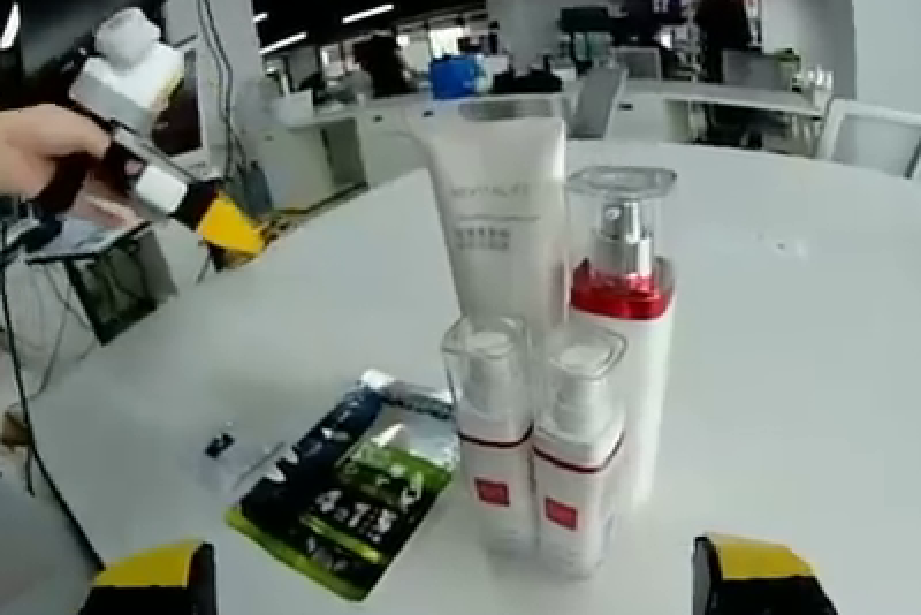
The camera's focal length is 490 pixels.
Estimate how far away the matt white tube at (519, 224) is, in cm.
20.4
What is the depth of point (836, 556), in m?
0.169
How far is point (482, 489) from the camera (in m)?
0.197
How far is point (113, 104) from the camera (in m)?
0.234
